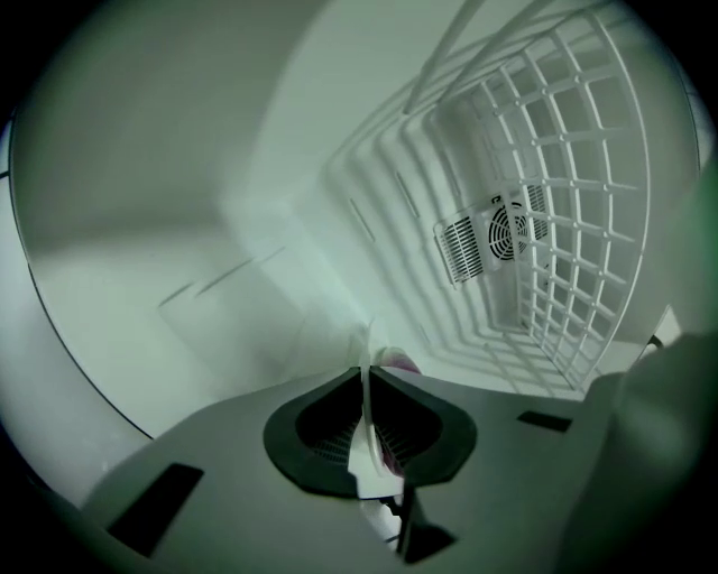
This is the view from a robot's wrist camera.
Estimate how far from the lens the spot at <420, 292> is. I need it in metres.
0.231 m.
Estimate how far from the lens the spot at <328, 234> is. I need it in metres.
0.191 m.
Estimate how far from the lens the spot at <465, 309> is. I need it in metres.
0.245 m.
